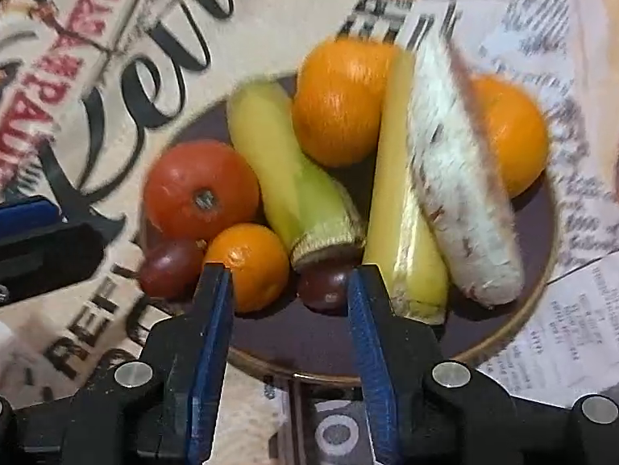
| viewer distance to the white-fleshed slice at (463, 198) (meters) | 0.147 |
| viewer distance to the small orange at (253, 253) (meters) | 0.182 |
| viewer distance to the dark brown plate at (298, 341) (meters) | 0.179 |
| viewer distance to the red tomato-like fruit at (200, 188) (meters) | 0.192 |
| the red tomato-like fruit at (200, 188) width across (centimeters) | 4.6 |
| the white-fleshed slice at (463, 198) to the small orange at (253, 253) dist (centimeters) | 7.9 |
